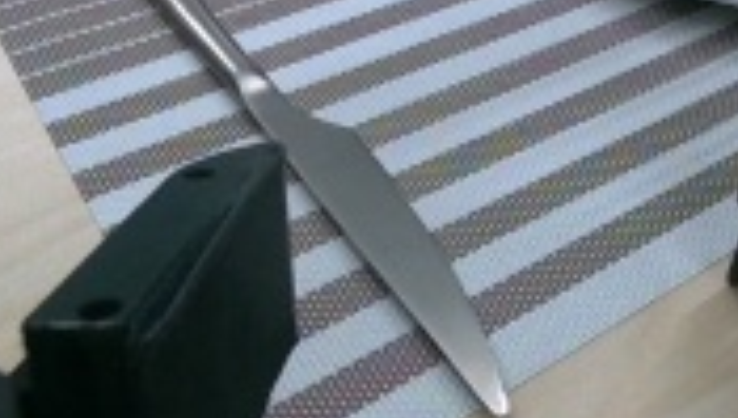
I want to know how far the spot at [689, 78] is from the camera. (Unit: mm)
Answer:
About 278 mm.
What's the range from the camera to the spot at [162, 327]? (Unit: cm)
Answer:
Roughly 7.1 cm.
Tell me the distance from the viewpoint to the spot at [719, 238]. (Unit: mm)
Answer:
Somewhere near 234 mm.
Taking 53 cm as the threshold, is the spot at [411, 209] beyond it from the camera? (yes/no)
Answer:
no
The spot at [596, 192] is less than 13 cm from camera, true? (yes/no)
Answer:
no
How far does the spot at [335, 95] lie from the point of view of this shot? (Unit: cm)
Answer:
Around 27.7 cm.
